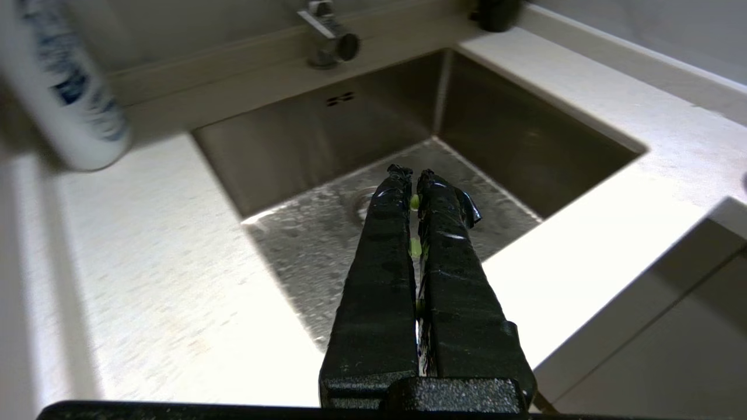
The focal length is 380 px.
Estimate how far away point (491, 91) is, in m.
0.685
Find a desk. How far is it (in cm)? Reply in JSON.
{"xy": [163, 280], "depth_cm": 34.9}
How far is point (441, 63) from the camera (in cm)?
72.3
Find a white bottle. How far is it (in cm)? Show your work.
Location: (70, 88)
Edge pixels: (21, 102), (93, 60)
Span in the image = √((93 − 21)² + (102 − 60)²) = 83 px
Physical span ≈ 8.5 cm
Distance from the camera = focal length × physical span / span in the image = 380 × 8.5 / 83 = 38.9 cm
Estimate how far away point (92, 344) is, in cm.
30.8
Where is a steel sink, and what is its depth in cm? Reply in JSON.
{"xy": [514, 140], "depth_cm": 68.5}
